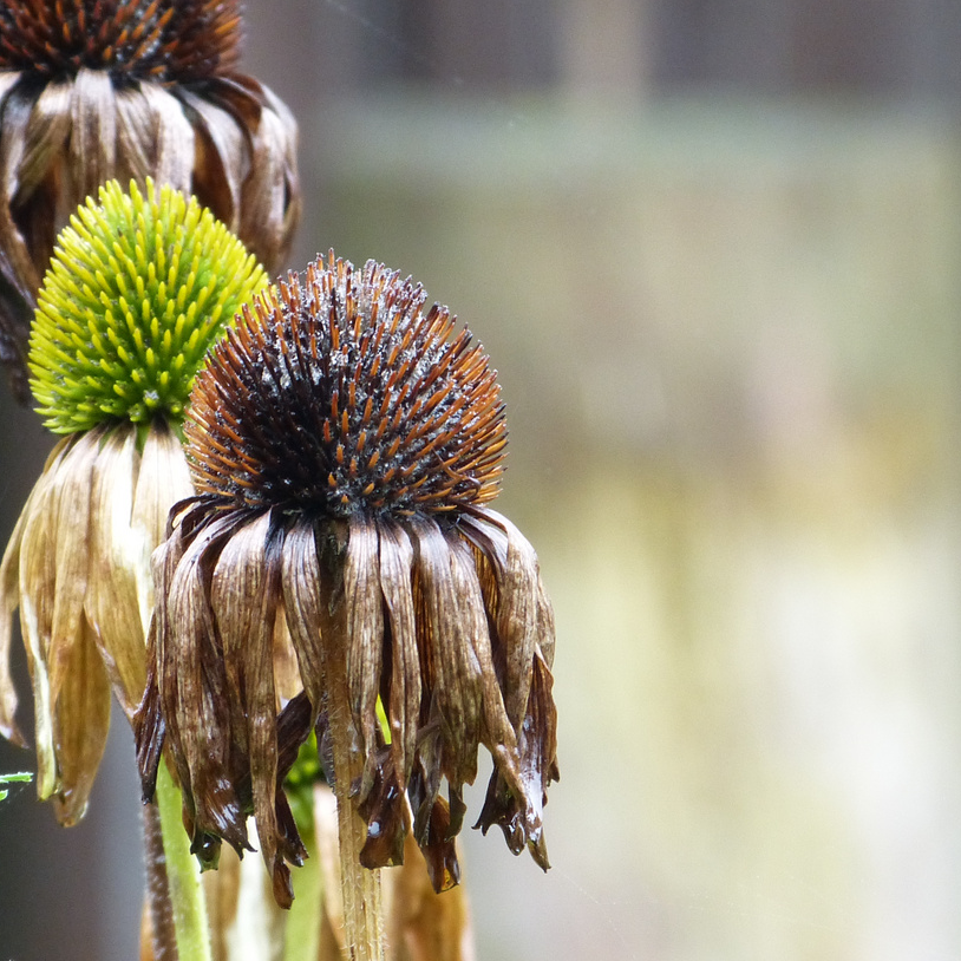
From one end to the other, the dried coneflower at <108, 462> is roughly 6.1cm.
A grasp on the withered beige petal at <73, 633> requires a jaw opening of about 0.7cm.
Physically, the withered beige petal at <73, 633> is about 3.8cm in length.
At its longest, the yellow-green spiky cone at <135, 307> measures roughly 2.7cm.
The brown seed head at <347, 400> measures 2.8cm across.
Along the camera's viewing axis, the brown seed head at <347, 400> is 21.9cm out.
